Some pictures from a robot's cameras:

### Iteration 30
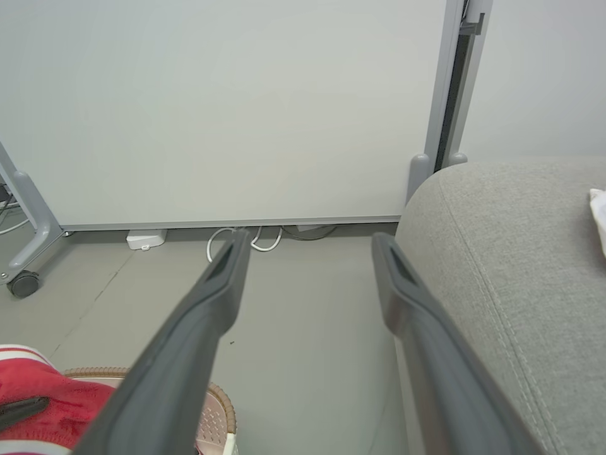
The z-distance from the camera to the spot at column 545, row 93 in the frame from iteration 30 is 22.2 inches.
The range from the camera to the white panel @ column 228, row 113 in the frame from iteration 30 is 25.0 inches.

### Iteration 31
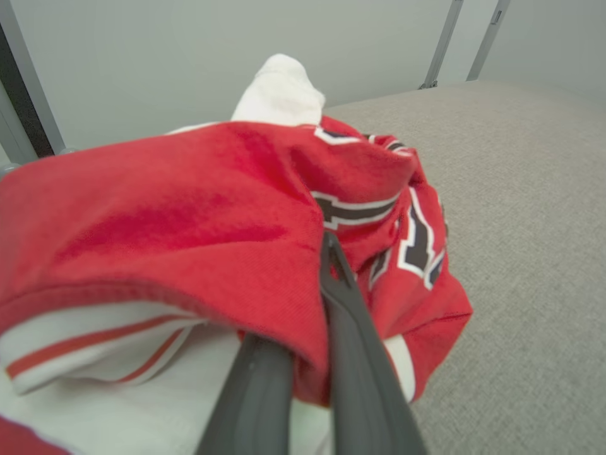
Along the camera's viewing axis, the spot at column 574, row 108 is 20.0 inches out.
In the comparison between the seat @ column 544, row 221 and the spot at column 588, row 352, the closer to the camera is the spot at column 588, row 352.
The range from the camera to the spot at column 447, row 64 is 38.0 inches.
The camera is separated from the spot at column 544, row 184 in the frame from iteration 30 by 12.2 inches.
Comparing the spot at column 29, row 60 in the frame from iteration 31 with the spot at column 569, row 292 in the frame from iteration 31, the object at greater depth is the spot at column 29, row 60 in the frame from iteration 31.
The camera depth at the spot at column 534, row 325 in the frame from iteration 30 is 7.7 inches.
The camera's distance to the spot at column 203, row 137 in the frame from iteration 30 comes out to 26.3 inches.
